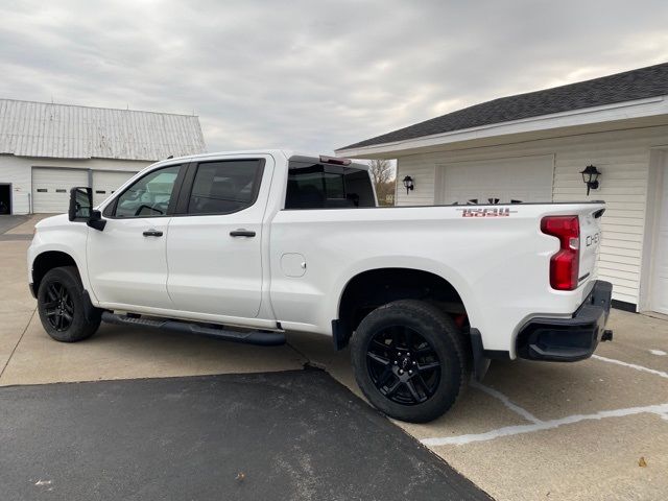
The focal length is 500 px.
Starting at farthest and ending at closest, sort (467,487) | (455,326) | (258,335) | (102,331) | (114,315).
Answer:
(102,331) → (114,315) → (258,335) → (455,326) → (467,487)

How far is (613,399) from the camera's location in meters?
3.96

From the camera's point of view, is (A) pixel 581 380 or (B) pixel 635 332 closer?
(A) pixel 581 380

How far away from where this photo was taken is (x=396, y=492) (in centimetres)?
269

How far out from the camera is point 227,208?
13.7ft

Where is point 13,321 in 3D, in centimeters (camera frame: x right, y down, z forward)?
(-407, 91, 628)

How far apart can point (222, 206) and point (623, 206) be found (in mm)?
6110

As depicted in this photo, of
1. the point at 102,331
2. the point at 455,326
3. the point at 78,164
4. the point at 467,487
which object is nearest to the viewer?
the point at 467,487

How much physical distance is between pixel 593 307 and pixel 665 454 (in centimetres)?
98

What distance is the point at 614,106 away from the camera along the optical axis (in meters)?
6.26

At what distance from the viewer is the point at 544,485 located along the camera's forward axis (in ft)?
9.01

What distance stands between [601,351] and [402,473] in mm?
3356

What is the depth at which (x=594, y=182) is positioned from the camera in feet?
24.8

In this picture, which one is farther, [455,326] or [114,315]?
[114,315]

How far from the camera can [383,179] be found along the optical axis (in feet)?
98.5

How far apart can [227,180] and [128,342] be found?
2379 millimetres

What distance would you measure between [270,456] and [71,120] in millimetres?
33284

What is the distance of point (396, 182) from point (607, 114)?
6505mm

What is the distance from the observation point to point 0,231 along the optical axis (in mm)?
20406

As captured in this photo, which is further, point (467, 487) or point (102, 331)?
point (102, 331)

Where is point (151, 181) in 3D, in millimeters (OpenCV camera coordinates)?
(-1729, -659, 4699)

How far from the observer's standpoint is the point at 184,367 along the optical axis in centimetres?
464

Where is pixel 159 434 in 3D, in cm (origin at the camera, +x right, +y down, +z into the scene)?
(-117, 124, 332)
